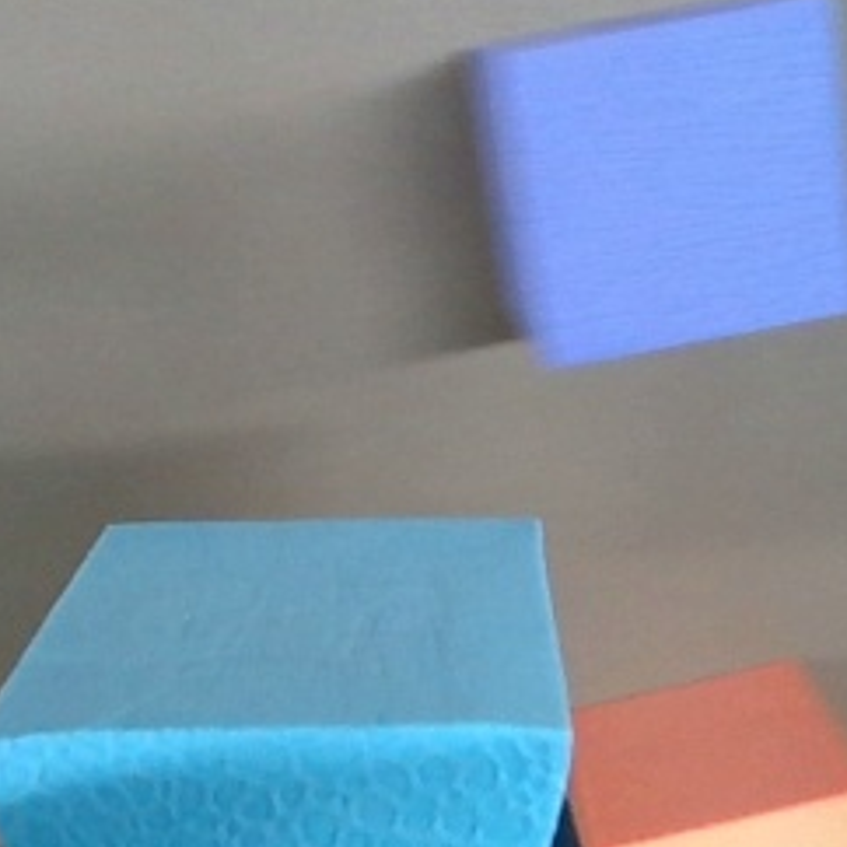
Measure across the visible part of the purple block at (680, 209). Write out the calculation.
Real size ≈ 6.0 cm
Edges: (648, 23), (704, 340)
Size in pixels = sqrt((704 - 648)^2 + (340 - 23)^2) = 322 px
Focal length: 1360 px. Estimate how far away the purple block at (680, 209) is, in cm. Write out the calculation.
Distance = focal length * real size / size in pixels = 1360 * 6.0 / 322 = 25.3 cm
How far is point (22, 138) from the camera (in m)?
0.301
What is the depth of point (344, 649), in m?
0.143
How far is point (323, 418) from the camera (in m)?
0.321
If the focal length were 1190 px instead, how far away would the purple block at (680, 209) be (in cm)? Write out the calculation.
Distance = focal length * real size / size in pixels = 1190 * 6.0 / 322 = 22.2 cm
